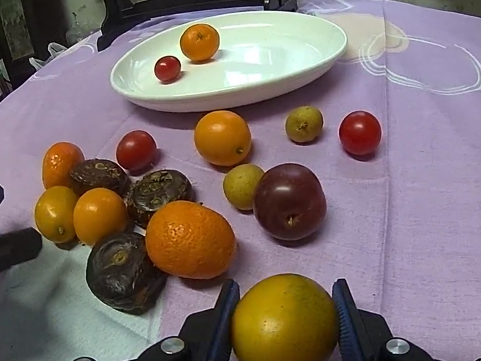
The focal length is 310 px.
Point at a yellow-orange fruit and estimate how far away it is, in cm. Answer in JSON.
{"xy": [285, 329], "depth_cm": 8.9}
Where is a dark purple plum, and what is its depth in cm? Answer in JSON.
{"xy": [290, 201], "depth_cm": 15.1}
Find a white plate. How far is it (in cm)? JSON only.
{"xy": [285, 77], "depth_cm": 22.1}
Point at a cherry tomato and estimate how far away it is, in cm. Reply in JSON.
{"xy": [167, 68], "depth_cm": 28.2}
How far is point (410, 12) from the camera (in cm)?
40.9
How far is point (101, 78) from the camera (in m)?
0.346
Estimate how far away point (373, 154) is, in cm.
21.1
